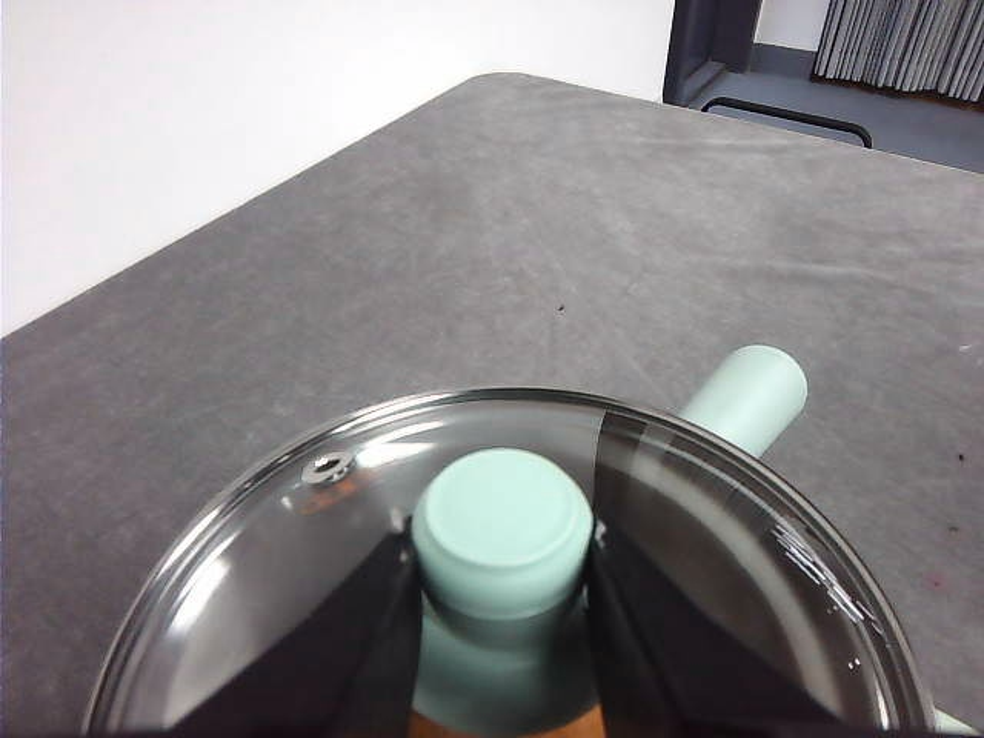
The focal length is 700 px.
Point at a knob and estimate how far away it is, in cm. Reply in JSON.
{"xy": [505, 534], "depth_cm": 11.1}
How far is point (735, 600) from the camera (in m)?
0.165
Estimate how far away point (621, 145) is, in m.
0.656
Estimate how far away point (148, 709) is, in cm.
14.1
